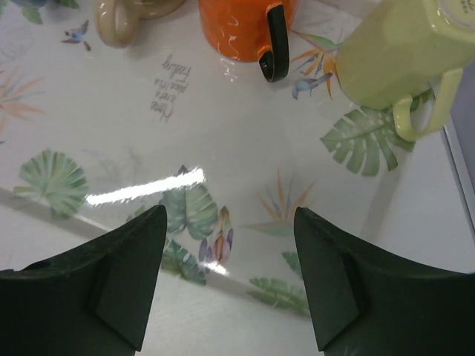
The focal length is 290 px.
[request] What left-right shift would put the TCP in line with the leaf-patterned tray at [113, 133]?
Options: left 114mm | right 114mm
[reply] left 114mm
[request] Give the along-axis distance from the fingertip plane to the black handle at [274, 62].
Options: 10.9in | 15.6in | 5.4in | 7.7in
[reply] 5.4in
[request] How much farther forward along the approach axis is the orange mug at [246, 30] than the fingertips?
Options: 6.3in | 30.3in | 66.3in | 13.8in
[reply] 6.3in
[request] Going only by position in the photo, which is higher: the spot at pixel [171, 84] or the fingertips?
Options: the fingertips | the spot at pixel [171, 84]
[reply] the spot at pixel [171, 84]
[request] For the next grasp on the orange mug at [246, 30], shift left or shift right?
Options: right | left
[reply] right
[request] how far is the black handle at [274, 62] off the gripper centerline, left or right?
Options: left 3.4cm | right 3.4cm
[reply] right 3.4cm
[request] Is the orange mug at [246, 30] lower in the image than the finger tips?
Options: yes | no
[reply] no
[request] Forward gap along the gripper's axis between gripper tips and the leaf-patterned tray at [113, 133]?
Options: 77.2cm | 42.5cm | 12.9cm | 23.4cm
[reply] 12.9cm
